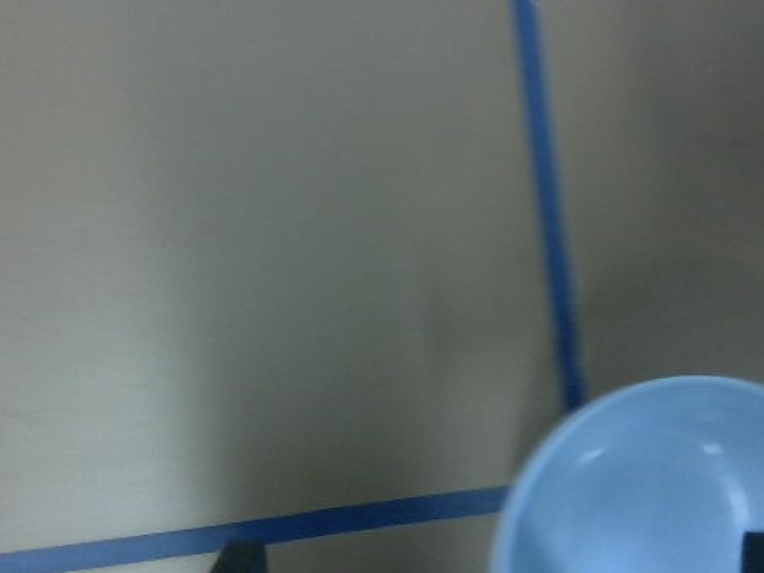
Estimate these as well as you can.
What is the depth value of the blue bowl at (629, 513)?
~0.337 metres
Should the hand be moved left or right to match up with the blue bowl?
right
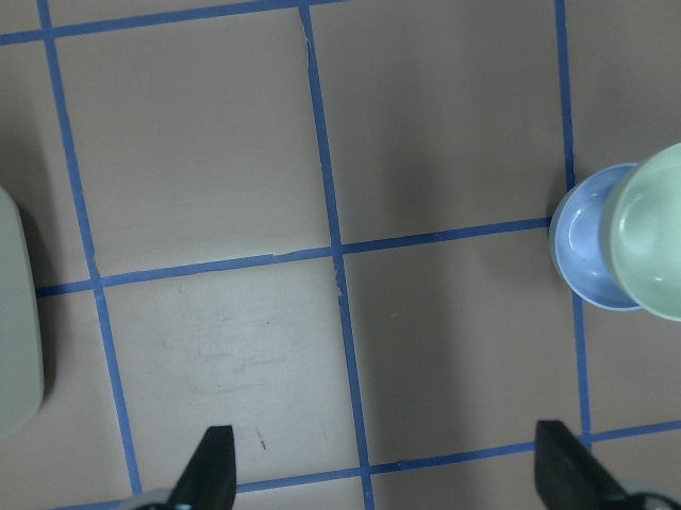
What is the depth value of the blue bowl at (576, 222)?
~0.481 metres
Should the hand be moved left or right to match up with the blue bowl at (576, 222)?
right
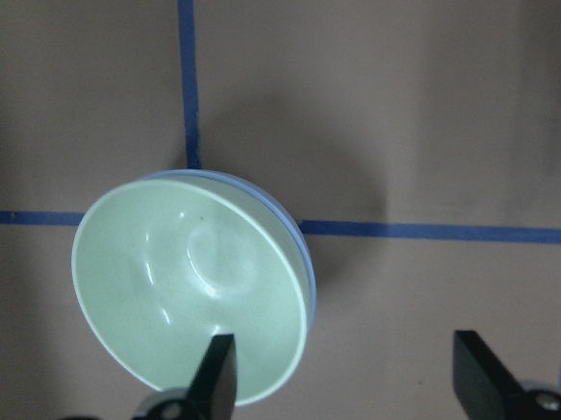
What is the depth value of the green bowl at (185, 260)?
~0.294 metres
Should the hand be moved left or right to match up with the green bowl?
left
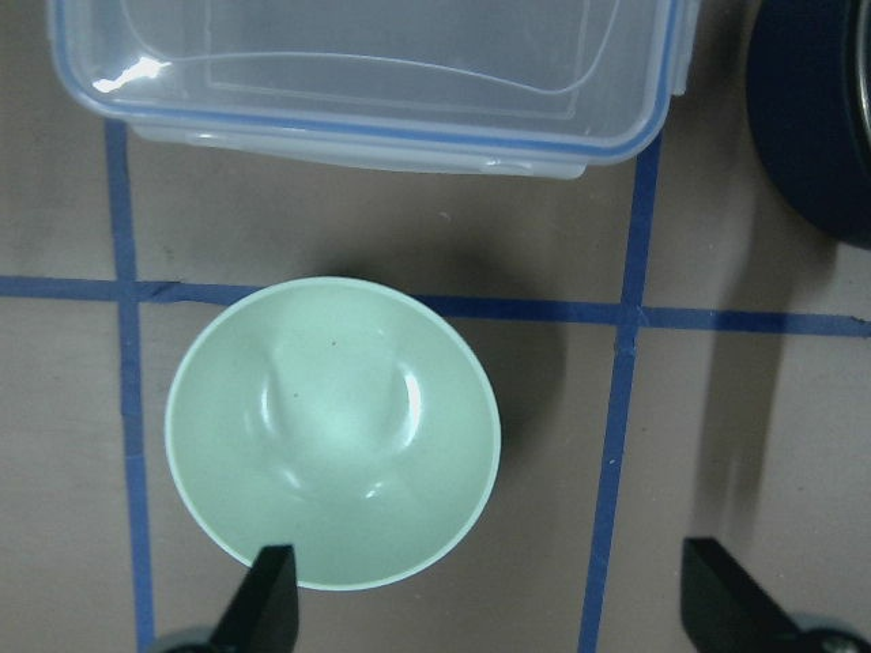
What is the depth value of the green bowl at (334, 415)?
~0.304 metres
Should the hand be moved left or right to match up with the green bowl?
left
